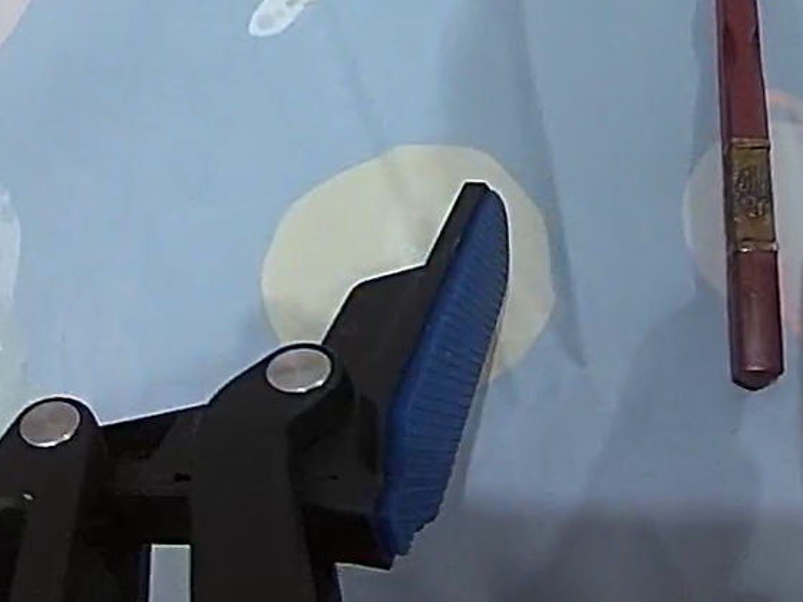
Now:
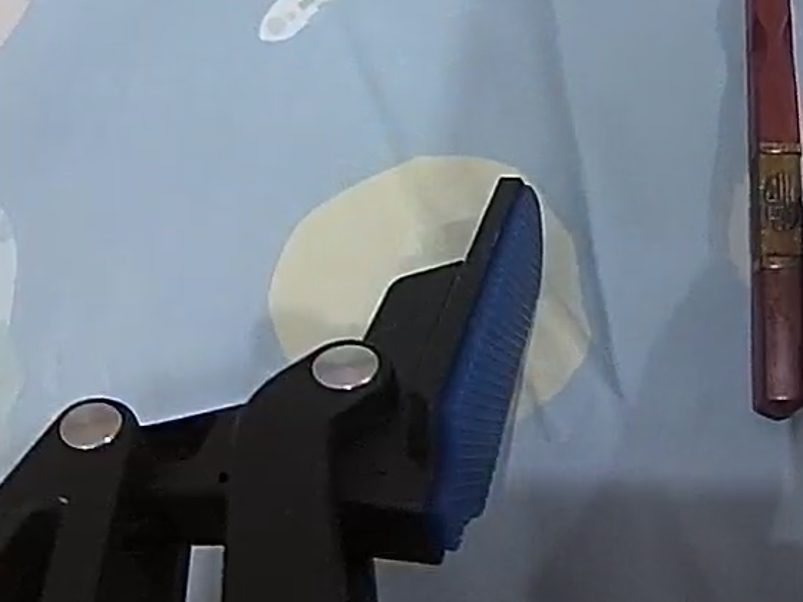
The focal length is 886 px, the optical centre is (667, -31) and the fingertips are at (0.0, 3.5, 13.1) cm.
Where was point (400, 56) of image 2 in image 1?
[381, 53]
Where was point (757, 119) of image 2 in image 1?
[729, 118]
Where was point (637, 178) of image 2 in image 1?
[604, 171]
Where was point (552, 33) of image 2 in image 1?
[523, 36]
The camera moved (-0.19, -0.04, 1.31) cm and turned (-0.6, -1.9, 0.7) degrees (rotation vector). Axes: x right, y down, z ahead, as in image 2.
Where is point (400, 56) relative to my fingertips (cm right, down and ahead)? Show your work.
In image 1: (381, 53)
Lens distortion: too large to triangulate
Depth ≈ 14.1 cm
Right of the camera ≈ -4.4 cm
Down from the camera ≈ 1.4 cm
From the fingertips = (right, down, depth) - fingertips = (-4.4, 1.4, 14.1) - (0.0, 3.5, 13.1) = (-4.4, -2.1, 1.0) cm
Is that point where the fingertips would close? no
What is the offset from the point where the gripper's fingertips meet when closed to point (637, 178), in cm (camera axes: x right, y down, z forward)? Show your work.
In image 1: (604, 171)
Lens distortion: too large to triangulate
Depth ≈ 13.1 cm
Right of the camera = (x - centre x) × depth / focal length = (637 - 667) × 13.1 / 886 = -0.4 cm
Down from the camera = (y - centre y) × depth / focal length = (178 - (-31)) × 13.1 / 886 = 3.1 cm
From the fingertips = (right, down, depth) - fingertips = (-0.4, 3.1, 13.1) - (0.0, 3.5, 13.1) = (-0.4, -0.4, 0.0) cm
Is that point where the fingertips would close? yes
